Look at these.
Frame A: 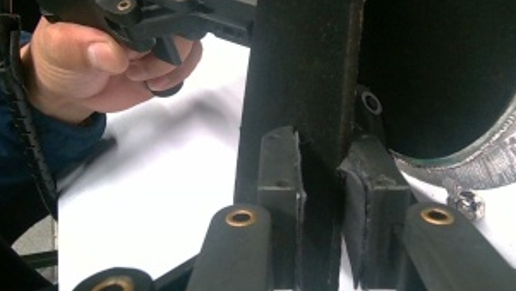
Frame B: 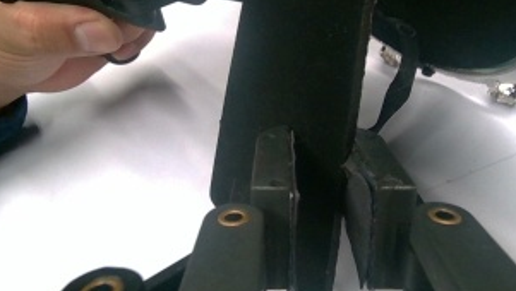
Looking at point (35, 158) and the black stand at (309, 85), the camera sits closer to the black stand at (309, 85).
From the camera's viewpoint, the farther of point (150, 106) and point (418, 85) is point (150, 106).
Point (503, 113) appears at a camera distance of 5.9 in.
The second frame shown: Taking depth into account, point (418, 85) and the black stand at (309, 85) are 4.4 in apart.
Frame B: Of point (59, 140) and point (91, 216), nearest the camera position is point (91, 216).
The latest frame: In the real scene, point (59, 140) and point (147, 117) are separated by 2.8 in, point to point.
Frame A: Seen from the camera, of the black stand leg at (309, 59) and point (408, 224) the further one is the black stand leg at (309, 59).
